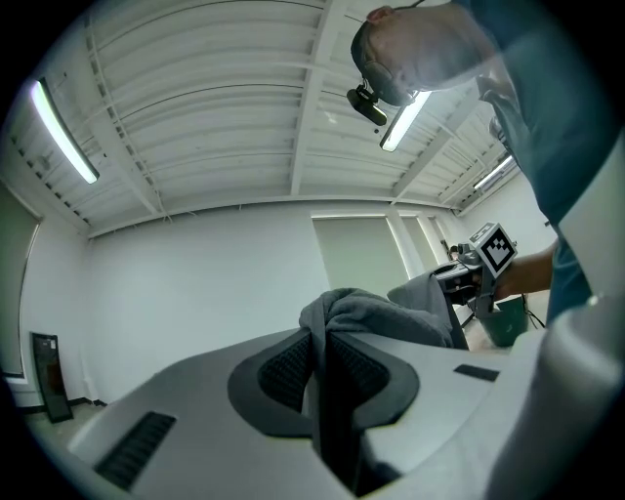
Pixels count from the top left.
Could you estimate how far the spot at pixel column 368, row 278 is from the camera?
~2.06 meters
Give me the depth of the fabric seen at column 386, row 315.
~0.10 meters
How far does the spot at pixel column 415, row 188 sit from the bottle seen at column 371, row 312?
I can't see the bottle here.
